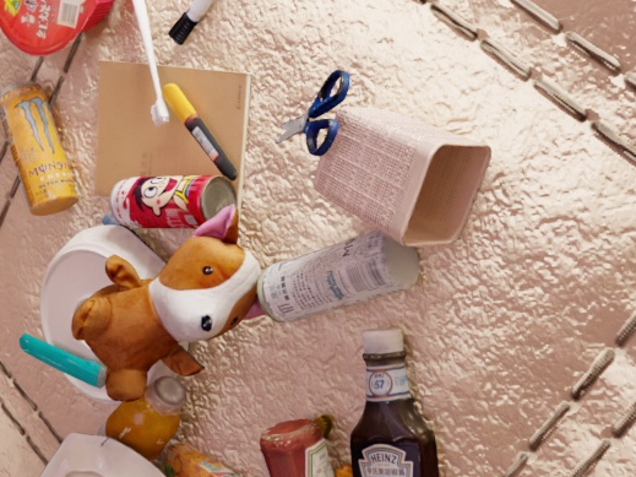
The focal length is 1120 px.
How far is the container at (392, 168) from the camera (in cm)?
94.8
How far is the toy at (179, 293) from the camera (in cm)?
108.5
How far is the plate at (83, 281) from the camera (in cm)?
122.6
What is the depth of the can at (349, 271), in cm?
101.8
